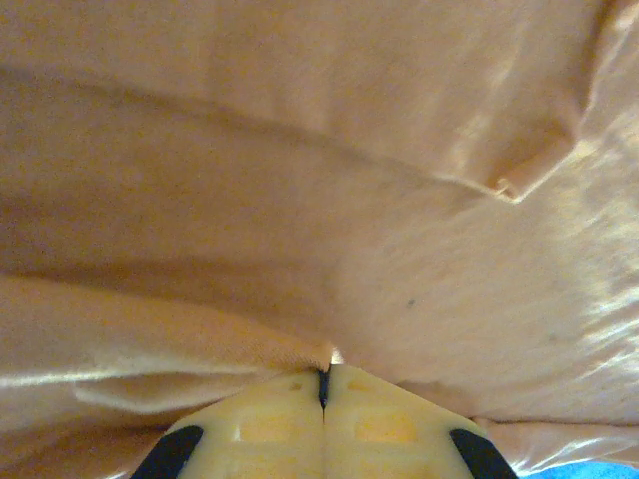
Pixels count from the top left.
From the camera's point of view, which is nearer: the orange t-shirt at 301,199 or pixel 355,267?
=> the orange t-shirt at 301,199
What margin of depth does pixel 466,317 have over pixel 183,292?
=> 56 mm
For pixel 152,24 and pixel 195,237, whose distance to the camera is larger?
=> pixel 195,237
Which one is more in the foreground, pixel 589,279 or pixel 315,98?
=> pixel 315,98
